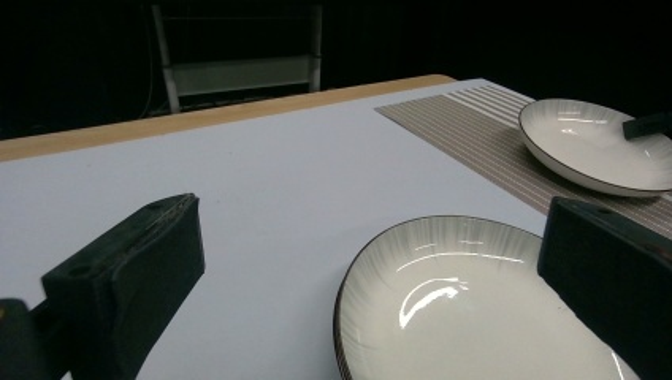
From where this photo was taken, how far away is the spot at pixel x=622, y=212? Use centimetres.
34.8 cm
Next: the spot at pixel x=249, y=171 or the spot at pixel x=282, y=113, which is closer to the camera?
the spot at pixel x=249, y=171
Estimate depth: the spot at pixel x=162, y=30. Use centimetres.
141.1 cm
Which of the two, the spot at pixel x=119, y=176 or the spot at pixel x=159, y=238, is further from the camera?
the spot at pixel x=119, y=176
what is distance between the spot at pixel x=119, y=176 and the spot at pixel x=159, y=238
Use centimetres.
31.9 cm
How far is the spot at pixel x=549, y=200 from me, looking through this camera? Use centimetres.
35.5 cm
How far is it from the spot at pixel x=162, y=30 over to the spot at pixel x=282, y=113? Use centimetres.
123.0 cm
